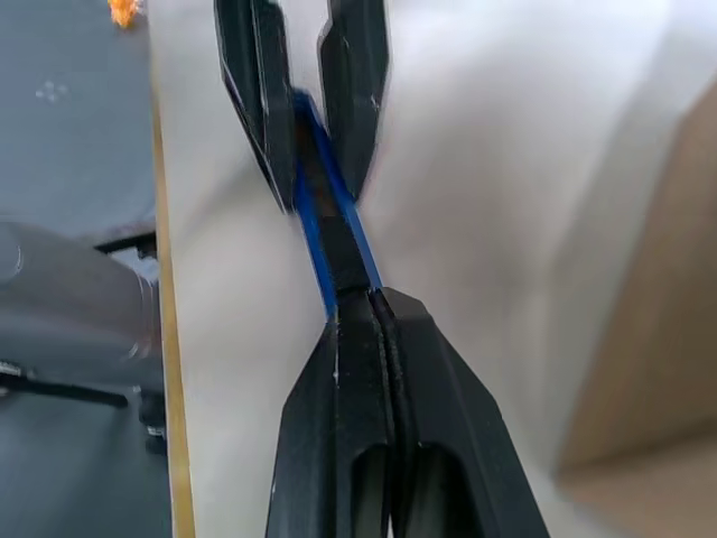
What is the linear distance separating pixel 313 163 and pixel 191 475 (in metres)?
0.086

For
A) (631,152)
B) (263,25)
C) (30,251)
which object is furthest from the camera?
(30,251)

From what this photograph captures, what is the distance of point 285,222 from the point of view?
130 mm

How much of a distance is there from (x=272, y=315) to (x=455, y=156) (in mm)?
80

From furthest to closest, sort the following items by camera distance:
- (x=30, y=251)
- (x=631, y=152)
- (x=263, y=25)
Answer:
(x=30, y=251) > (x=631, y=152) > (x=263, y=25)

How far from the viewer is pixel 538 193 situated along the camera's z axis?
0.141 m

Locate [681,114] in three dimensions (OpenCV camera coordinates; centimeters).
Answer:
(12.3, -5.6, 16.3)

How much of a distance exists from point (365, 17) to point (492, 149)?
64 mm

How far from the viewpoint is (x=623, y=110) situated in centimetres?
16.4

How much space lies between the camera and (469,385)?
0.066m

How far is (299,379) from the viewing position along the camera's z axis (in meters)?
0.069

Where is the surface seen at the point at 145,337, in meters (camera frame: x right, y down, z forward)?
(-0.163, 0.057, 0.347)

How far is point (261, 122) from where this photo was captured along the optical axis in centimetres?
11.2

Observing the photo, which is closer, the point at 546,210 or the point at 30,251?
the point at 546,210

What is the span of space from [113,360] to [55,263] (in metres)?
0.086

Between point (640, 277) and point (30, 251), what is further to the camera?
point (30, 251)

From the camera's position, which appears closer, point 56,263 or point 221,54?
point 221,54

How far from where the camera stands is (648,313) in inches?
4.64

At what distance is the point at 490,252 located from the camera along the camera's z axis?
12.9 cm

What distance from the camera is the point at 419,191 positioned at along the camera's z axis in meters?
0.138

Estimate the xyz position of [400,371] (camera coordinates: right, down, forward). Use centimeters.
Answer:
(0.7, 1.6, 6.5)

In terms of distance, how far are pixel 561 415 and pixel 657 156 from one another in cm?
10.4

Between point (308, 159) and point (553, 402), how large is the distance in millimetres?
92
